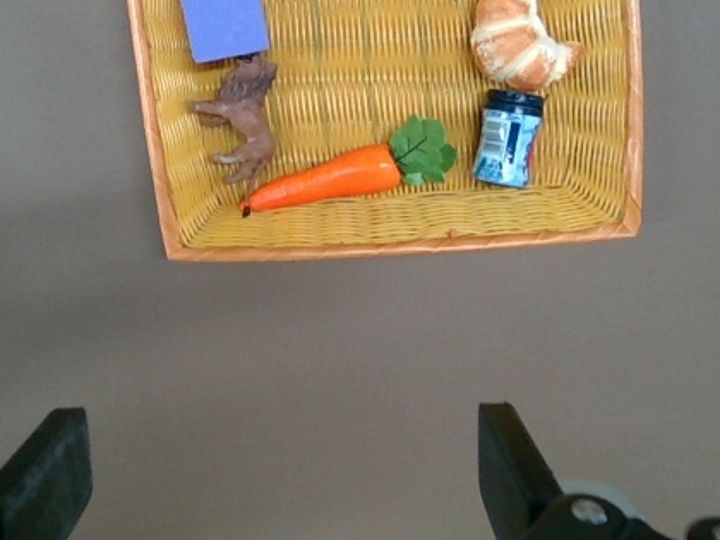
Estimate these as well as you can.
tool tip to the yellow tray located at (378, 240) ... 37.7 cm
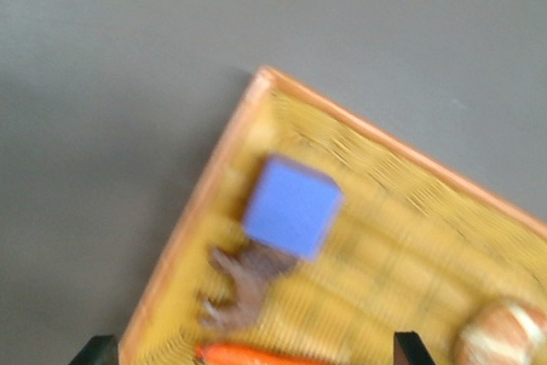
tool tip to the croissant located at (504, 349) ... 31.8 cm
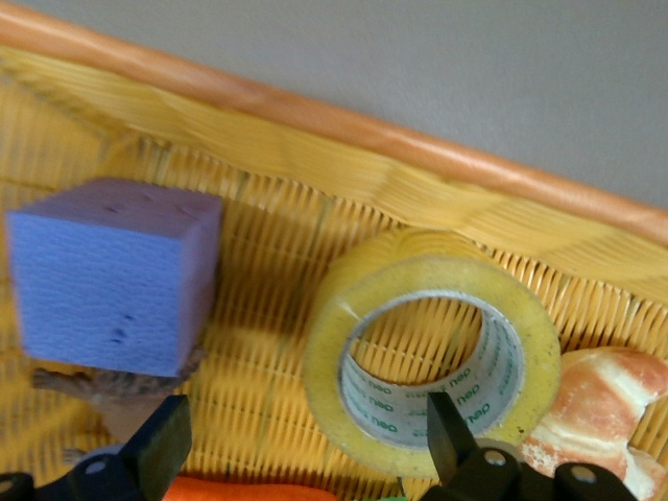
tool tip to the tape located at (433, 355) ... 8.4 cm
